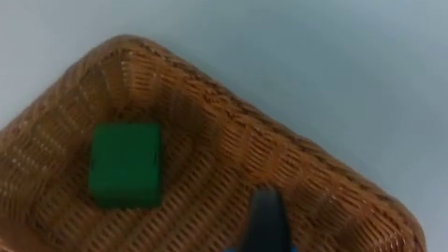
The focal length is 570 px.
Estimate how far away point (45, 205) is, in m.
0.45
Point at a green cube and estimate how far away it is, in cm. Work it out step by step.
Location: (124, 177)
Opposite edges: (125, 124), (125, 207)
Size in pixels = 207 − 124 = 83 px
Real size ≈ 6.3 cm
Distance from the camera = focal length × real size / size in pixels = 570 × 6.3 / 83 = 43.3 cm
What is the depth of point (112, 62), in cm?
46.7
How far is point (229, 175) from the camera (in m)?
0.47
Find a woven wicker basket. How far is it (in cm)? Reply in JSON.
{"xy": [22, 204], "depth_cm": 43.9}
